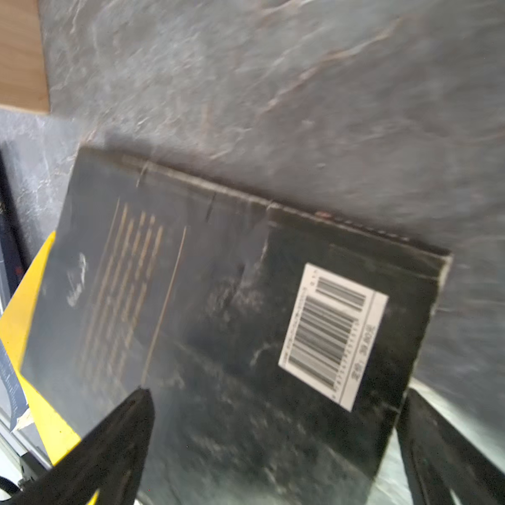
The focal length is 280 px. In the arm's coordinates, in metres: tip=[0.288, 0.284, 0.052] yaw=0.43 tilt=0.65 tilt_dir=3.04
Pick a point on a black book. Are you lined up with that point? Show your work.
Black book: at (213, 306)
Going straight down, the gripper lands at: (289, 382)
Gap right in the picture ≈ -0.038 m
Gap up in the picture ≈ 0.020 m
Picture right, in the arm's axes = (cos(yaw), sin(yaw)) = (cos(0.43), sin(0.43)) = (0.909, 0.417)
Picture up, in the arm's axes = (-sin(yaw), cos(yaw)) = (-0.417, 0.909)
Move = gap right × picture right + gap up × picture up = -0.038 × (0.909, 0.417) + 0.020 × (-0.417, 0.909) = (-0.043, 0.002) m
New position = tip + move = (0.288, 0.284) + (-0.043, 0.002) = (0.245, 0.286) m
Length of the move = √((-0.043)² + 0.002²) = 0.043 m
Lined up (within 0.02 m)? 0.043 ≥ 0.02, so no
